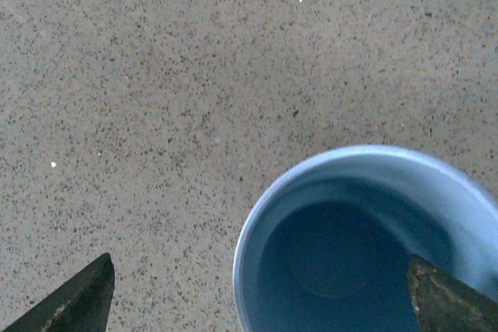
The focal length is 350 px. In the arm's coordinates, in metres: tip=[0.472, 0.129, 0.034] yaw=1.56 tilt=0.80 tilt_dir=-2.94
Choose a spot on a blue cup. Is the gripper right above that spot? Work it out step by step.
Blue cup: at (330, 237)
Going straight down, the gripper lands at: (253, 266)
Offset right in the image ≈ 0.032 m
Offset up in the image ≈ 0.021 m
Image right, in the arm's axes = (cos(yaw), sin(yaw)) = (cos(1.56), sin(1.56)) = (0.011, 1.000)
Image up, in the arm's axes = (-sin(yaw), cos(yaw)) = (-1.000, 0.011)
Move = offset right × image right + offset up × image up = 0.032 × (0.011, 1.000) + 0.021 × (-1.000, 0.011) = (-0.021, 0.032) m
Goal = tip + move = (0.472, 0.129) + (-0.021, 0.032) = (0.451, 0.161) m
Distance to move = √((-0.021)² + 0.032²) = 0.038 m
Lined up (within 0.02 m)? 0.038 ≥ 0.02, so no
